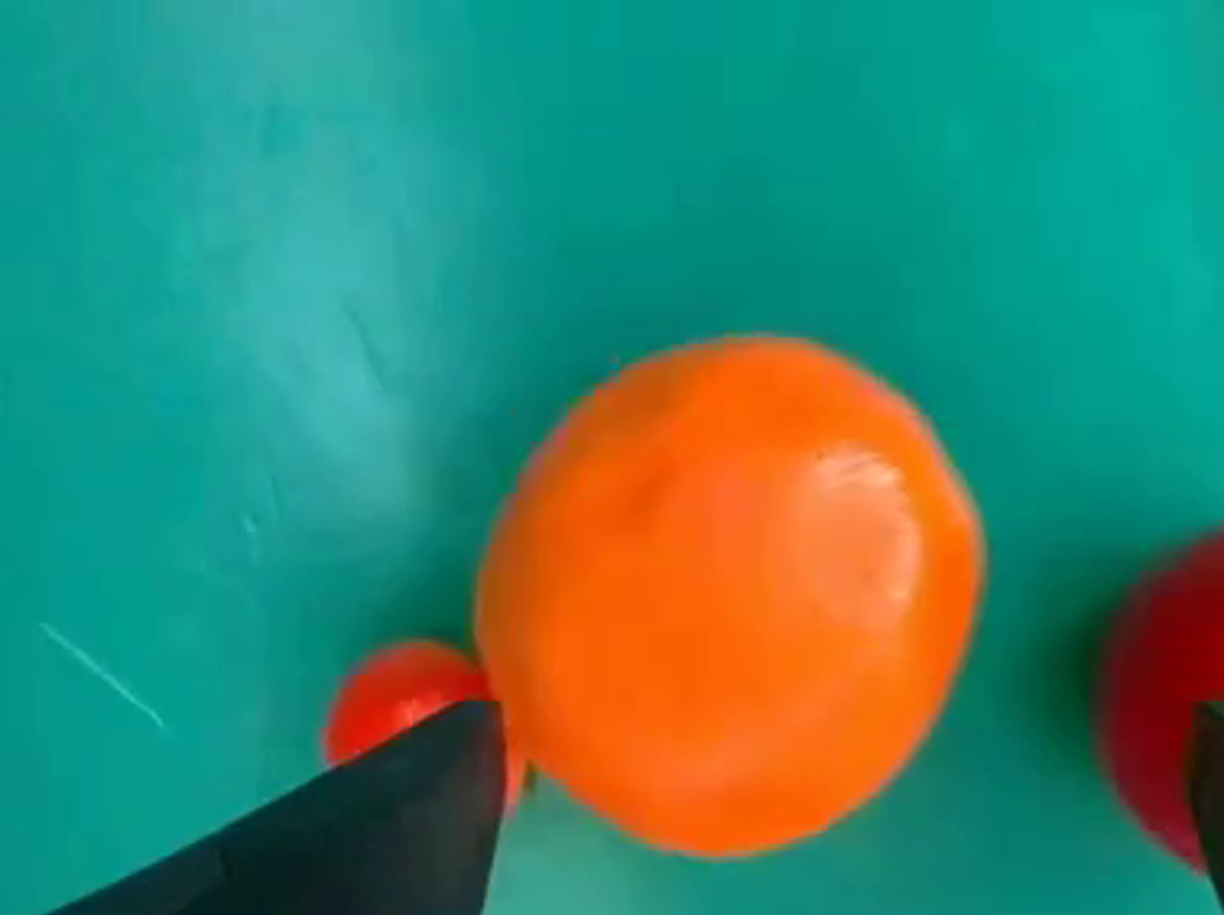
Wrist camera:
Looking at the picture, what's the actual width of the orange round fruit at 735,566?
6.7 cm

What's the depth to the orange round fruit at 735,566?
13.4 cm

